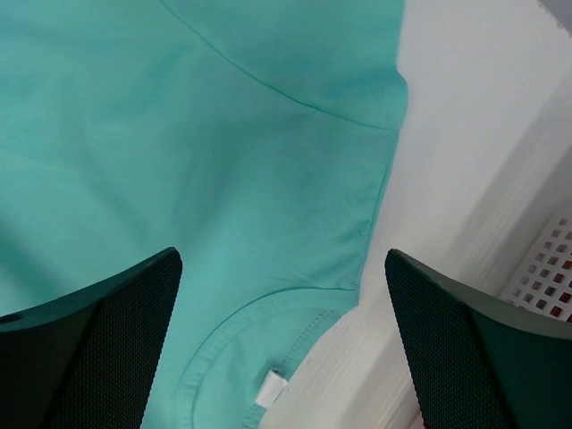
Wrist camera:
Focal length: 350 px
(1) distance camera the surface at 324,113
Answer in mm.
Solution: Depth: 228 mm.
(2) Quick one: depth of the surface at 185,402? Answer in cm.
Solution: It's roughly 25.5 cm from the lens.
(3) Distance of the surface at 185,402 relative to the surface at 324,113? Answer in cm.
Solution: They're about 22.9 cm apart.
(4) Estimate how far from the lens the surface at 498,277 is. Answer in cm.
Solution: It's about 28.0 cm away.
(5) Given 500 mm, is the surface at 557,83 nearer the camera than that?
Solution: yep
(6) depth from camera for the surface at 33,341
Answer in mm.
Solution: Depth: 64 mm.
